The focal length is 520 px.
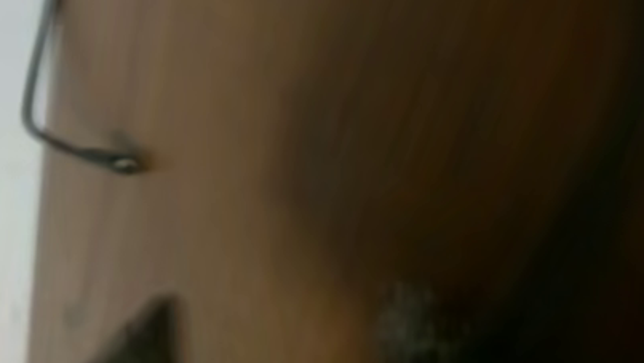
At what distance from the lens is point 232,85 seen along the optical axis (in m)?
0.151

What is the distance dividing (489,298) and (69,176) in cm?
24.5

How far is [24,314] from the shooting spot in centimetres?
35.5

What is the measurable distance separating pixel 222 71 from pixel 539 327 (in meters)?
0.109

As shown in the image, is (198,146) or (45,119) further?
(45,119)

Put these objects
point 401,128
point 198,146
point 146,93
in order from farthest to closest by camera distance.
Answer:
1. point 146,93
2. point 198,146
3. point 401,128

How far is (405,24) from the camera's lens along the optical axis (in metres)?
0.104

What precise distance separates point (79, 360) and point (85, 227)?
81mm

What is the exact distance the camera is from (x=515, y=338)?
94 mm

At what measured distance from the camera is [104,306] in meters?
0.246

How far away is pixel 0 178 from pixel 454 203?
0.951 ft

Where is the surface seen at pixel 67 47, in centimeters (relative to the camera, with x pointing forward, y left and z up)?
(26.1, 13.5, 7.1)

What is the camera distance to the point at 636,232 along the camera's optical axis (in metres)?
0.079

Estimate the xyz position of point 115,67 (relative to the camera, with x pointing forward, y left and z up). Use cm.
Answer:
(21.5, 8.9, 4.9)

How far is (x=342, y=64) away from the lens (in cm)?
11.8

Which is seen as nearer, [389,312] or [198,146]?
[389,312]

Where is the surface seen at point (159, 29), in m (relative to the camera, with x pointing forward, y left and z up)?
(0.183, 0.060, 0.056)

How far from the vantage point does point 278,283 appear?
142 mm

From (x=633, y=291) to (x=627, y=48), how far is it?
35 mm

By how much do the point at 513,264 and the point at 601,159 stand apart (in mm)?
23

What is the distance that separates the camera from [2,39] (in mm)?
254

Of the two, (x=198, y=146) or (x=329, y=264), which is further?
(x=198, y=146)

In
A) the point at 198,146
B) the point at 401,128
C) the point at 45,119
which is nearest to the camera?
the point at 401,128
